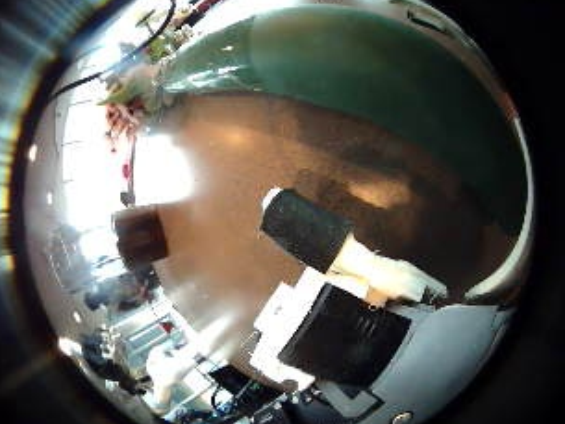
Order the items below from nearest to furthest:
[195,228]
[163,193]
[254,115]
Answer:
[254,115], [195,228], [163,193]

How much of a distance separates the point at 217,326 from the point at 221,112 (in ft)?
0.968

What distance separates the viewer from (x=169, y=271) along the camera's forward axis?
242mm

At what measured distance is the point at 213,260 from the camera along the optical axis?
0.420ft

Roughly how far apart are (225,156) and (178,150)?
0.088m

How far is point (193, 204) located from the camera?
0.418ft

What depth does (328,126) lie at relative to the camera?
2.32 inches

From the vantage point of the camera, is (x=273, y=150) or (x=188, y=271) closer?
(x=273, y=150)

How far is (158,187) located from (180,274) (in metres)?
0.155

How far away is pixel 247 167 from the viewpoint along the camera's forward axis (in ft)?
0.280

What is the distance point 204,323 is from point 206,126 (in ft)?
1.106

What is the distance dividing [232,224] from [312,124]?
0.281 ft

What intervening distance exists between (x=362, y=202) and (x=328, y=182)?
19 millimetres

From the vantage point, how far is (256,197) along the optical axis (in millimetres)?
87

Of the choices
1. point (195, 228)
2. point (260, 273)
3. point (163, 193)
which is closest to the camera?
point (260, 273)

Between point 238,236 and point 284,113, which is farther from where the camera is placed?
point 238,236

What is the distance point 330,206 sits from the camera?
68 millimetres

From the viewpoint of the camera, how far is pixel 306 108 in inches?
2.39

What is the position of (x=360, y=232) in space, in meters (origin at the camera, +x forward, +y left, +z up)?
(0.064, -0.039, -0.010)

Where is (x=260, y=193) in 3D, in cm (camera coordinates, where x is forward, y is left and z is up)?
(8.5, 1.4, 1.1)

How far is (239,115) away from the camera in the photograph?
0.079m

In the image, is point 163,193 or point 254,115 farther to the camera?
point 163,193

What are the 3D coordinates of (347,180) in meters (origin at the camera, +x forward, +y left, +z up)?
(0.062, -0.031, 0.015)
